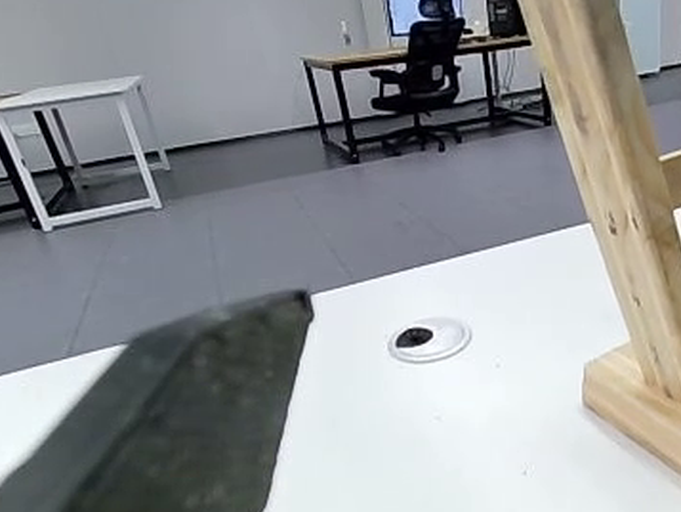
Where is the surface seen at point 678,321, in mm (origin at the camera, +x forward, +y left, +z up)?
(218, -140, -27)

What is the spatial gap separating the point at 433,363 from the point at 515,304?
9.4cm

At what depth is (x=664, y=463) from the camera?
25.0 cm

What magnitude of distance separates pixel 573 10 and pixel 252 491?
18.8 cm

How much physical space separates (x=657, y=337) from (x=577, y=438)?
0.272ft

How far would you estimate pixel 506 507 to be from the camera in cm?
25.8

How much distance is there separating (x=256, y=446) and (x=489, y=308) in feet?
1.212

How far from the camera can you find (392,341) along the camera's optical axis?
41.0 cm

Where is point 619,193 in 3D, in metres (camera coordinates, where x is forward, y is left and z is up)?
(0.211, -0.108, 0.025)

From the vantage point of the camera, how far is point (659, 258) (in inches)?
8.33

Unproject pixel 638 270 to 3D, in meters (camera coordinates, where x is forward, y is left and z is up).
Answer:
(0.222, -0.123, -0.006)

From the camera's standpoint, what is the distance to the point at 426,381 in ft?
1.191

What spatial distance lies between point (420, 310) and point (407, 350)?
5.6 cm

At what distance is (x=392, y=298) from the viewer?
1.538 ft

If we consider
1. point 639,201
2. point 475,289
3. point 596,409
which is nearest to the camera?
point 639,201

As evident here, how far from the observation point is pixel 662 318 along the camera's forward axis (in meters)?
0.220

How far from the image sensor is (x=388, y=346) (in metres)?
0.406

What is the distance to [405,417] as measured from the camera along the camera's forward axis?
336 mm

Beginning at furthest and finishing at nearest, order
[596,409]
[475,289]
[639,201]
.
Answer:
[475,289], [596,409], [639,201]

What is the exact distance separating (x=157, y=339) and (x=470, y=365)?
31.8 cm

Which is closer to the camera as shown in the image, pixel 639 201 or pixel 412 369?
pixel 639 201

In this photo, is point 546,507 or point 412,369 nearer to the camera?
point 546,507

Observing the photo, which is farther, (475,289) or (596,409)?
(475,289)
